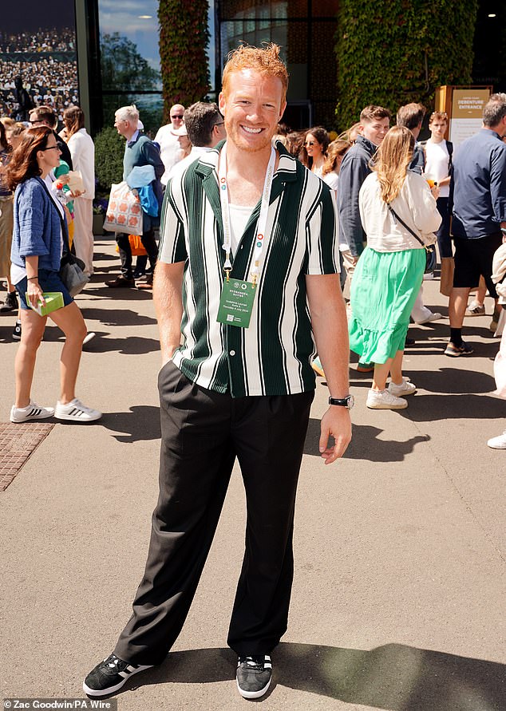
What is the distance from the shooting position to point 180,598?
9.41 ft

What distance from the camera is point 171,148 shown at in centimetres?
1128

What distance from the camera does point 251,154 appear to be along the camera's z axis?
2568 mm

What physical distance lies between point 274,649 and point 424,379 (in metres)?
4.01

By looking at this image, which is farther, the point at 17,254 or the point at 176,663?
the point at 17,254

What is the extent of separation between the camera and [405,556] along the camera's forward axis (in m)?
3.83

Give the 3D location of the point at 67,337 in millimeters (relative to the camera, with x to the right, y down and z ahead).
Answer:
(-1276, -126, 5508)

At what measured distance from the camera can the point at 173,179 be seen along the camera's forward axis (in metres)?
2.73

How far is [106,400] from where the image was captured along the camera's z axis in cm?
616

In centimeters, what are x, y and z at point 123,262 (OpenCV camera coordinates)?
(-174, -124, 1073)

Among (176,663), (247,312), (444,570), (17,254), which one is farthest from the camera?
(17,254)

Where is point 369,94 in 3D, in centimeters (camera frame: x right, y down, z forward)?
(239, -534, 1638)

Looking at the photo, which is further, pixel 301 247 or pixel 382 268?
pixel 382 268

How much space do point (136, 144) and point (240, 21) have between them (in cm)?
1017

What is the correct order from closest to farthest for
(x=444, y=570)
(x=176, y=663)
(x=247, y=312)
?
(x=247, y=312), (x=176, y=663), (x=444, y=570)

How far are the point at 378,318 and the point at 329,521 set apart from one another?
2.17 meters

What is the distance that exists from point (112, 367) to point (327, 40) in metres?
14.1

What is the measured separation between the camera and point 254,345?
2.61 m

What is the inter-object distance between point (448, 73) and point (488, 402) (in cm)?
1168

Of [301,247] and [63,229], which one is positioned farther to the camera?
[63,229]

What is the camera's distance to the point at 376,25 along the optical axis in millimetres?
15984

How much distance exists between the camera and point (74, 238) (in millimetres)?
10258

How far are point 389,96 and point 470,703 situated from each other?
1501 centimetres
